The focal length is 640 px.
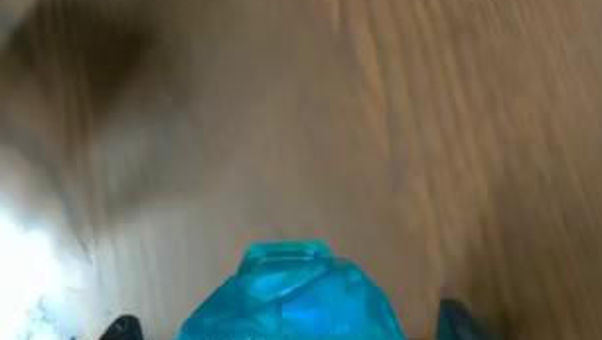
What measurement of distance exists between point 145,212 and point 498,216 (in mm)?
209

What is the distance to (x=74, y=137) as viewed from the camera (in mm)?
384

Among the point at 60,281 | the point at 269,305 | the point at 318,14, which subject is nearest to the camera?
the point at 269,305

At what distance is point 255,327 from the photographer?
0.270 feet

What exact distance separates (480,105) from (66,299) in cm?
27.2

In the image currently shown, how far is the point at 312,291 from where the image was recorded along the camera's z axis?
3.48 inches

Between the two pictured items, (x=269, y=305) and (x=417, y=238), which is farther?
(x=417, y=238)

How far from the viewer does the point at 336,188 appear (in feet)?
1.259

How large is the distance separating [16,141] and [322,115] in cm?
18.7

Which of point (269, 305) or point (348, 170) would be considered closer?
point (269, 305)

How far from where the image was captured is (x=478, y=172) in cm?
38.8

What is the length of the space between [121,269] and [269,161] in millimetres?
107

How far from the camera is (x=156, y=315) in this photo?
14.50 inches

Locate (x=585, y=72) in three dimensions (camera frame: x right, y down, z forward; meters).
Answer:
(0.177, -0.061, 0.401)

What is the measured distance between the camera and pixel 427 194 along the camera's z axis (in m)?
0.385

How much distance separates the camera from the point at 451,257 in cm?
37.9

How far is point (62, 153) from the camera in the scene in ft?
1.254

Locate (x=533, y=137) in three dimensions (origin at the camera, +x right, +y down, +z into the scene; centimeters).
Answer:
(14.1, -2.0, 39.3)

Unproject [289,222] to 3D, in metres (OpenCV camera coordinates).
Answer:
(-0.007, 0.030, 0.379)

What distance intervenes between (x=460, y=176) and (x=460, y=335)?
12.17 inches

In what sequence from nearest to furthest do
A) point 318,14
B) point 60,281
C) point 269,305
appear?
point 269,305
point 60,281
point 318,14

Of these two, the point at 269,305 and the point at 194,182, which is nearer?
the point at 269,305

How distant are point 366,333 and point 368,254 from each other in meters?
0.297
